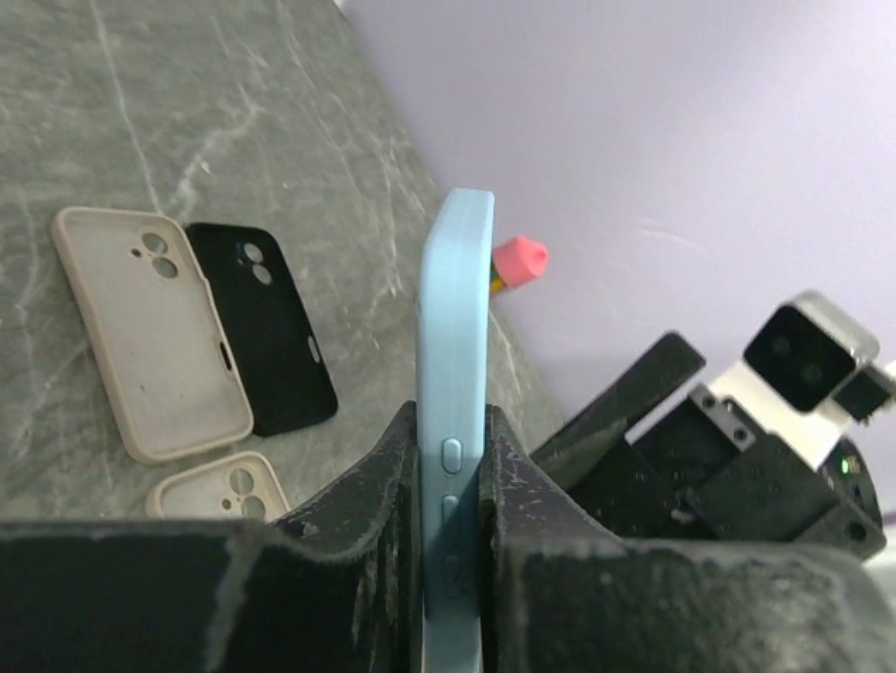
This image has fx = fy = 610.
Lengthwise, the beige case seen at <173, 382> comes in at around 15.4 centimeters.
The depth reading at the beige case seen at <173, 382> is 34.6 centimeters.
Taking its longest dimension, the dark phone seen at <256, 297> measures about 15.4 centimeters.
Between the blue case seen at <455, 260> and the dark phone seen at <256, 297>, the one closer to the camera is the blue case.
